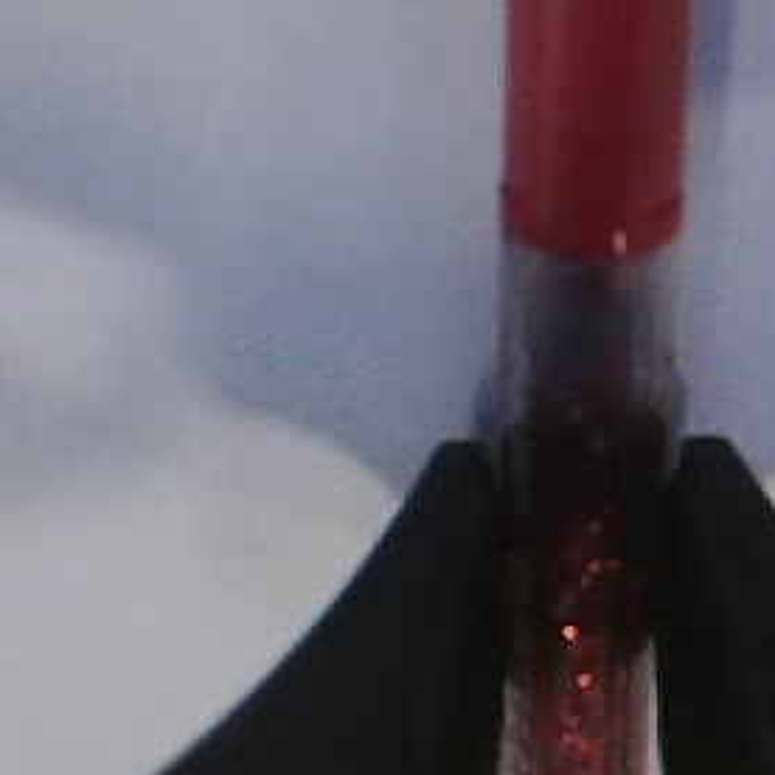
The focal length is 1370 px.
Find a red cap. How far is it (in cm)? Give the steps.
Location: (599, 7)
Edge pixels: (508, 13), (691, 19)
Apparent size = √((691 − 508)² + (19 − 13)²) = 183 px
Actual size ≈ 1.3 cm
Depth = focal length × actual size / apparent size = 1370 × 1.3 / 183 = 9.7 cm
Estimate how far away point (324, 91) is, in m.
0.108
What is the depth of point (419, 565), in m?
0.093
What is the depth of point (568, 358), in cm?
10.4
